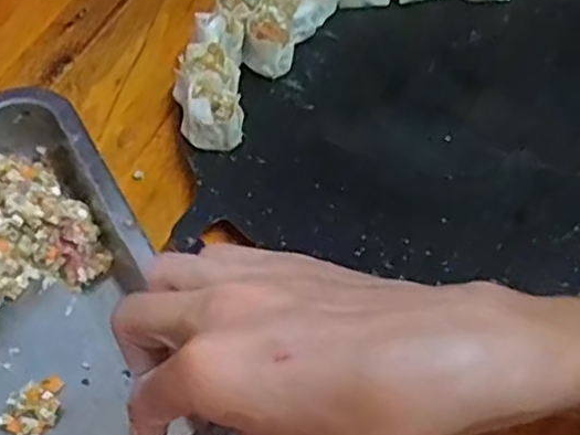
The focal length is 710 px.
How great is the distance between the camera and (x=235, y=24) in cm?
46.7

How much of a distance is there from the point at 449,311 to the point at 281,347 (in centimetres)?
5.9

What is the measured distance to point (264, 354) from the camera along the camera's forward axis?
23.2 centimetres

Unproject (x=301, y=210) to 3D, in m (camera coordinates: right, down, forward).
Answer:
(0.007, -0.004, 0.412)

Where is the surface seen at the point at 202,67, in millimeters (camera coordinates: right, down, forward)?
(-52, -90, 440)

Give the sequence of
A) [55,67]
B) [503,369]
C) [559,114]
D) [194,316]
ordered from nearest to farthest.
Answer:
[503,369], [194,316], [559,114], [55,67]

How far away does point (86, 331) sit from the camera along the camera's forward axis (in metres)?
0.381

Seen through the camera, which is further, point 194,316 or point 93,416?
point 93,416

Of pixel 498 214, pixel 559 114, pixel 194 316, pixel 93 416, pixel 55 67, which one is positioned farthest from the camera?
pixel 55 67

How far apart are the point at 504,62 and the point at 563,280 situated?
6.79 inches

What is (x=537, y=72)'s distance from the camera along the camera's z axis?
473 mm

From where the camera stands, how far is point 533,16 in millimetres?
492

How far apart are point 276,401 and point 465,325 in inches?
2.72

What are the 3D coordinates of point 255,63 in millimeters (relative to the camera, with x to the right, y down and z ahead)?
(-22, -101, 478)

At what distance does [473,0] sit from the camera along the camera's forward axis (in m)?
0.510

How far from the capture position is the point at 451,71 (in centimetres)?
47.8

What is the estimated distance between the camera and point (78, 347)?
1.231 ft

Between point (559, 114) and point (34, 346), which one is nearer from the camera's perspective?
point (34, 346)

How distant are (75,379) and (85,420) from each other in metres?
0.024

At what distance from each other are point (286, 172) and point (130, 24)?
188 millimetres

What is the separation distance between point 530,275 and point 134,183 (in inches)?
9.49

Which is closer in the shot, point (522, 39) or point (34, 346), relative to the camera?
point (34, 346)

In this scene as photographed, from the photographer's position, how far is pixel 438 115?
456 millimetres
